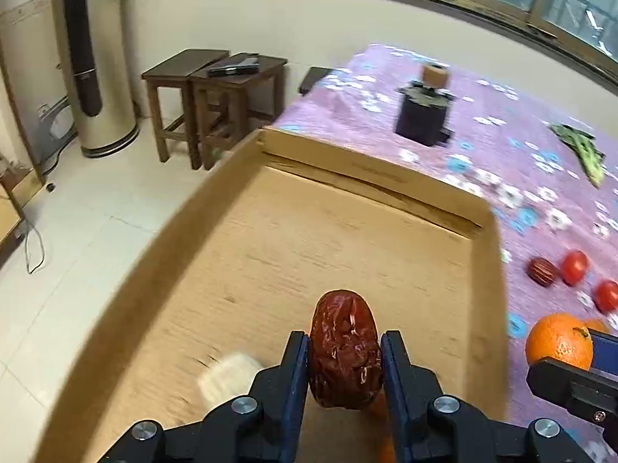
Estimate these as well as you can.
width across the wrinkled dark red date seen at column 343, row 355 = 0.9 inches.
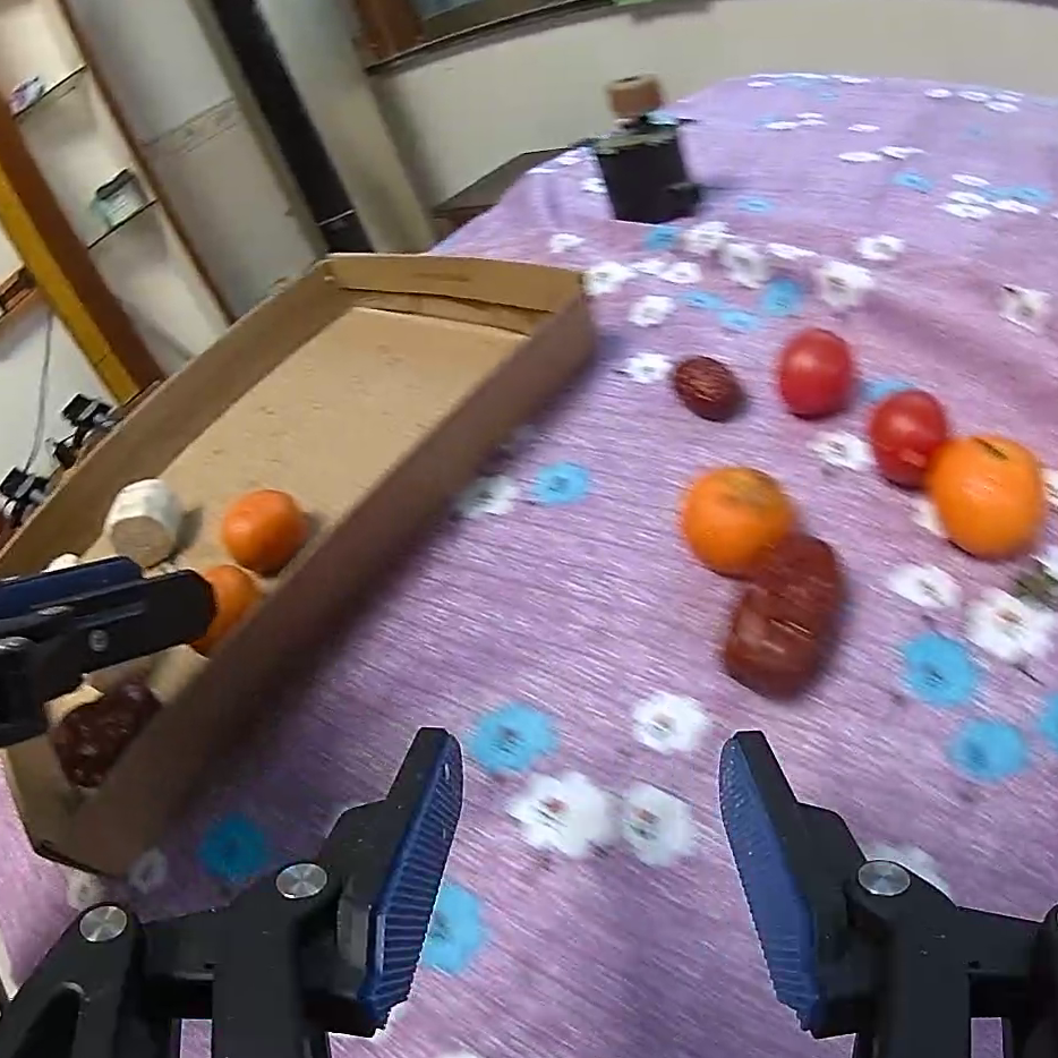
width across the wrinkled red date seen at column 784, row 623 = 1.0 inches.
